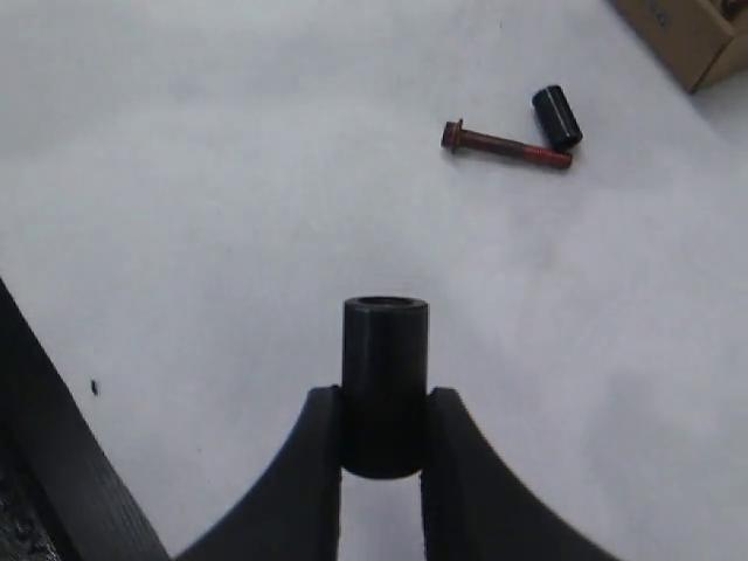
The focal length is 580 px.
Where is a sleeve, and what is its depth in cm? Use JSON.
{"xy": [385, 338], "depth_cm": 11.0}
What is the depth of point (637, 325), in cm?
30.5
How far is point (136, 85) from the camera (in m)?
0.391
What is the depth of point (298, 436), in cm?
9.6
